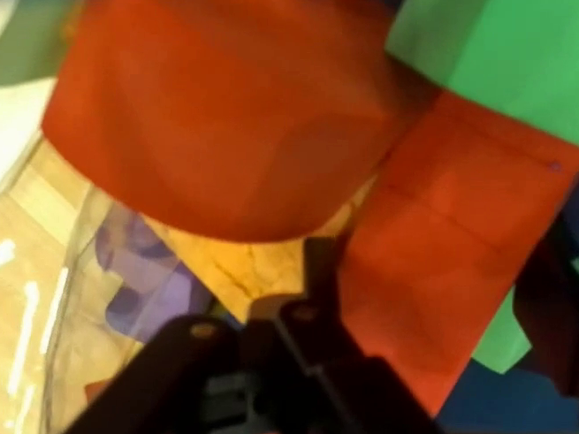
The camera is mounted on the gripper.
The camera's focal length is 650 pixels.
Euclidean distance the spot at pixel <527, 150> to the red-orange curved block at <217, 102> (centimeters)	6.2
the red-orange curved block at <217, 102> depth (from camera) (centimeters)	10.7
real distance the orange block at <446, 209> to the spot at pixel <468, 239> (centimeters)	0.8
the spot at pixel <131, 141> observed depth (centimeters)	11.1
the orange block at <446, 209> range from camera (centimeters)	13.3
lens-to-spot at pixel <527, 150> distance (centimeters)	12.5
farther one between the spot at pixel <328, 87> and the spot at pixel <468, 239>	spot at pixel <468, 239>
